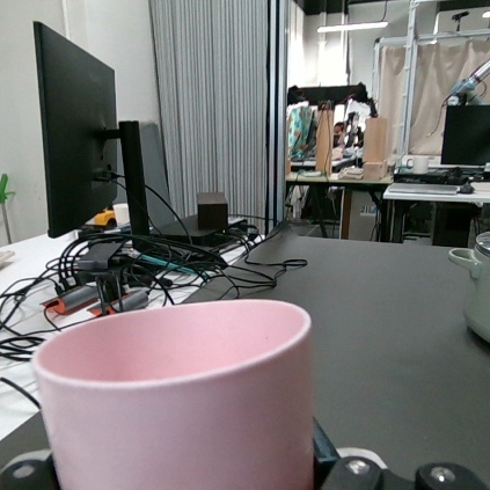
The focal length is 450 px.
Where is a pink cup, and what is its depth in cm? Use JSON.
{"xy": [177, 408], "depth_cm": 8.1}
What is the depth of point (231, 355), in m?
0.140
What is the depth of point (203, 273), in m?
0.968
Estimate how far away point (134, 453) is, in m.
0.083
